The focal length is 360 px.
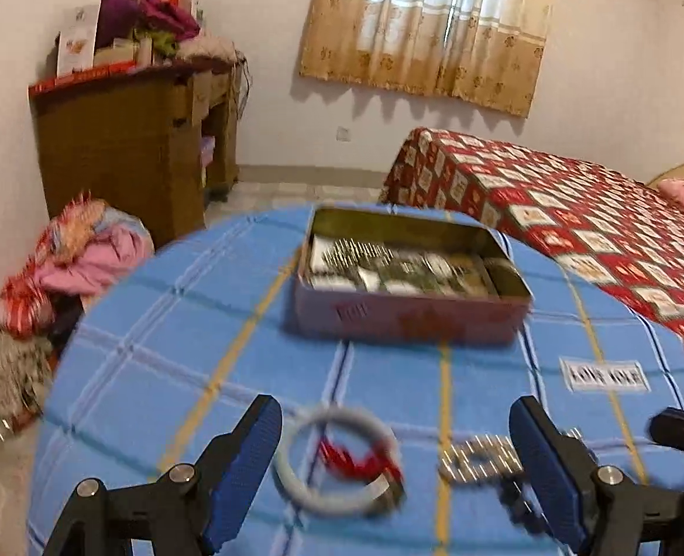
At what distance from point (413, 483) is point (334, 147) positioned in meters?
2.26

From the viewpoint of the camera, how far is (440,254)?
416 millimetres

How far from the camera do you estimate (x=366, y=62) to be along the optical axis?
6.101 feet

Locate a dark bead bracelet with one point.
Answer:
(516, 504)

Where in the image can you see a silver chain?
(478, 463)

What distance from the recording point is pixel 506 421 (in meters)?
0.23

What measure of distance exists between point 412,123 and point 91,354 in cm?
228.8

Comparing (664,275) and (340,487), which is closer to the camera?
(340,487)

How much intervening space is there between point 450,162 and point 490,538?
979 millimetres

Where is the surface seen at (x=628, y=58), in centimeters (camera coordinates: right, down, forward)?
(206.9, -176.9, 169.7)

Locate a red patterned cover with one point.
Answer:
(624, 228)

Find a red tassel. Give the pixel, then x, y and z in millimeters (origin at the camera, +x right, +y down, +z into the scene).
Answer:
(341,459), at (-3, 101, 184)

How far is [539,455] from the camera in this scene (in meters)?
0.08

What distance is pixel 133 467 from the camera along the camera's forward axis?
0.16 meters

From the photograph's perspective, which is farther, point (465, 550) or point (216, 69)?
point (216, 69)

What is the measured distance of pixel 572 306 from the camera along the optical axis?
1.119 feet

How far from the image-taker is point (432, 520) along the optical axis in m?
0.16

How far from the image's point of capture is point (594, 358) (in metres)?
0.28

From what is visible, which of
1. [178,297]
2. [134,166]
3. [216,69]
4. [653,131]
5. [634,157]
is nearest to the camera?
[178,297]

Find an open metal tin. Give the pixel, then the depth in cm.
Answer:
[407,275], 36.7 cm

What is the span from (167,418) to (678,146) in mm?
2913

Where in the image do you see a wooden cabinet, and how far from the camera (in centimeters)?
(138,141), 96.7 centimeters

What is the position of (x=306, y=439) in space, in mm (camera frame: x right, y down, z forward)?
(-24, 98, 206)
